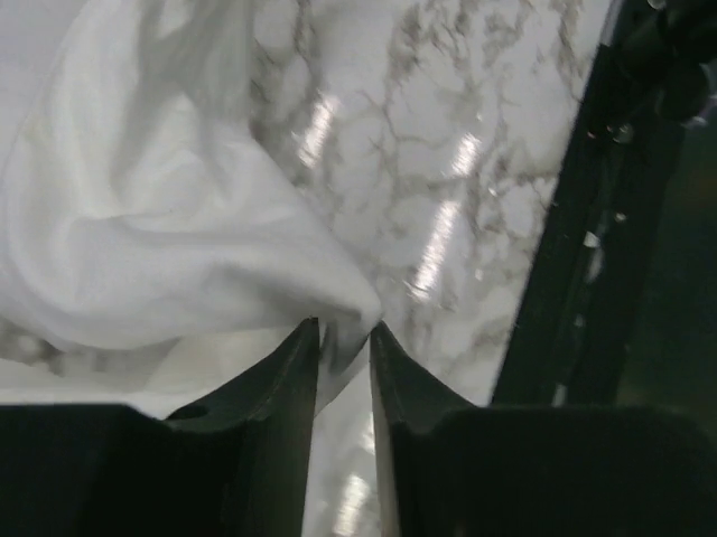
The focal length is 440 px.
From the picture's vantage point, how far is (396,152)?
1.444 feet

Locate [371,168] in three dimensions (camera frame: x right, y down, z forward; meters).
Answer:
(0.010, -0.104, 0.434)

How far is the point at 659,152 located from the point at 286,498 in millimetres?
560

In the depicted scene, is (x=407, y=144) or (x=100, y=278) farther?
(x=407, y=144)

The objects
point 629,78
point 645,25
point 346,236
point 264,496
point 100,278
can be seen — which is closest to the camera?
point 264,496

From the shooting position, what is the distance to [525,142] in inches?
18.35

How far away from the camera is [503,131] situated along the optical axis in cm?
46.3

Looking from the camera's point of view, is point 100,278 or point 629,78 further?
point 629,78

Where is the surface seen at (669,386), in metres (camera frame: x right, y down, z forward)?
(0.322, 0.118, 0.454)

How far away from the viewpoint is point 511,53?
0.477 metres

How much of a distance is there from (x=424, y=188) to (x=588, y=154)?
0.195 meters

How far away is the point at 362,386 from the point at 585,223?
0.959 feet

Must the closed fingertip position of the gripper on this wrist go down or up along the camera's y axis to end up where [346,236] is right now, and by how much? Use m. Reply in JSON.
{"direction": "up", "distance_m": 0.054}

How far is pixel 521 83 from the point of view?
0.475 meters

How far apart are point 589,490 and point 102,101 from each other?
20.0 cm

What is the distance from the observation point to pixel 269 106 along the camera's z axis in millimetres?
425

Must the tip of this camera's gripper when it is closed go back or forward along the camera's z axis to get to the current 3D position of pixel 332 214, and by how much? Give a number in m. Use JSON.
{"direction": "forward", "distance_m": 0.272}

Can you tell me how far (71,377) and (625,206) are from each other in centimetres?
56.4

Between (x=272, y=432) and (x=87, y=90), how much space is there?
0.161 m

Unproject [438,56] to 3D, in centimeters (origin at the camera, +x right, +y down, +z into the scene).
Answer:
(8.2, -23.1, 46.2)

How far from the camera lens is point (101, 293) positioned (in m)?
0.152

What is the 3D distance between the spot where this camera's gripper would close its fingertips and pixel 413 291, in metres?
0.282

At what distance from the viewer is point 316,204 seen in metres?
0.420

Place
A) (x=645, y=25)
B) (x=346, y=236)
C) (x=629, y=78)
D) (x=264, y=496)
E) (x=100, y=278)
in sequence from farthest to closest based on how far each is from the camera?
(x=629, y=78)
(x=645, y=25)
(x=346, y=236)
(x=100, y=278)
(x=264, y=496)

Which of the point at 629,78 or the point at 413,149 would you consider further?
the point at 629,78

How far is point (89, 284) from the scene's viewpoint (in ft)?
0.499

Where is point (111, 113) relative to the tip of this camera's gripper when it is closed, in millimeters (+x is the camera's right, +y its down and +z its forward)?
(-91, -81, 21)
